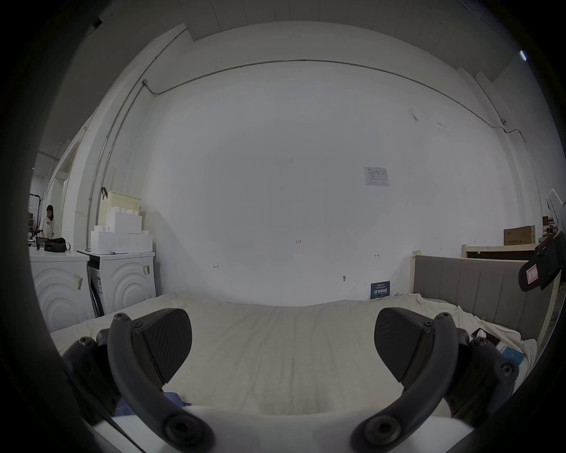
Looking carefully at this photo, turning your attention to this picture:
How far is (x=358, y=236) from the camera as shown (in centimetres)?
116.1

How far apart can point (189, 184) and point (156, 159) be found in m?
0.66

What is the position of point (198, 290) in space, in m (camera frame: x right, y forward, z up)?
(-0.704, 1.210, -0.524)

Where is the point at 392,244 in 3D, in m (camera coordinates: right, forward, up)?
(0.853, 1.129, -0.141)

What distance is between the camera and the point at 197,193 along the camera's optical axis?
129.3 centimetres

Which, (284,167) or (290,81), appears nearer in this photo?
(284,167)

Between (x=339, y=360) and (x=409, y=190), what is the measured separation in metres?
1.37

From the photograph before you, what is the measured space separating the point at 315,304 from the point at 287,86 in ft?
6.77

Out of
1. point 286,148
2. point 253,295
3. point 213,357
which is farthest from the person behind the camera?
point 286,148

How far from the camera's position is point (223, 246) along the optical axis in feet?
4.04

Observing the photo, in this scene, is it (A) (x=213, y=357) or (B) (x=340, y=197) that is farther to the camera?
(B) (x=340, y=197)

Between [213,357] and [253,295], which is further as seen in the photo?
[253,295]

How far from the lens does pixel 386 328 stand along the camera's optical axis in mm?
67

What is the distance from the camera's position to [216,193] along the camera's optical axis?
50.35 inches

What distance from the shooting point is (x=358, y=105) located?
4.129 feet

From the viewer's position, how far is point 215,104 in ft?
4.58

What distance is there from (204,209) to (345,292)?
50.57 inches

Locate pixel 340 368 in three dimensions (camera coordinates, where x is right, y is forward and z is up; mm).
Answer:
(194, 412, -484)

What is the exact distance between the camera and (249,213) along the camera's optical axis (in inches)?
48.80

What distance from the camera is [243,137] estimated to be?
1.31m

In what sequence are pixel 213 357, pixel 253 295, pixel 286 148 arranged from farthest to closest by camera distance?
pixel 286 148 > pixel 253 295 > pixel 213 357

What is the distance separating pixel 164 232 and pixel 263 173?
1.05 meters

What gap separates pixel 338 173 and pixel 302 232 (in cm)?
54.2
